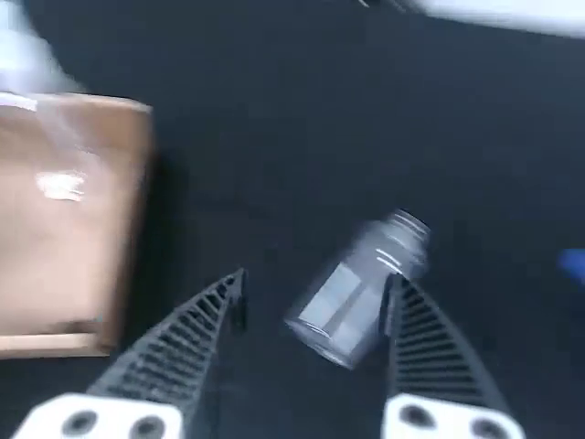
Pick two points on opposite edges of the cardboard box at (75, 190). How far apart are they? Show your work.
Real size ≈ 16.0 cm
Edge pixels: (75, 95), (75, 355)
Size in the image = 355 − 95 = 260 px
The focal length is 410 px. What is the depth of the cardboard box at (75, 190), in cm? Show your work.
Distance = focal length × real size / size in the image = 410 × 16.0 / 260 = 25.2 cm
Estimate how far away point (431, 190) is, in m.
0.334
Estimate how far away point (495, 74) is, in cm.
40.4
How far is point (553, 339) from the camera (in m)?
0.295
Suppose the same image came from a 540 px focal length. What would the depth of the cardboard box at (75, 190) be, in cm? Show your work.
Distance = focal length × real size / size in the image = 540 × 16.0 / 260 = 33.2 cm
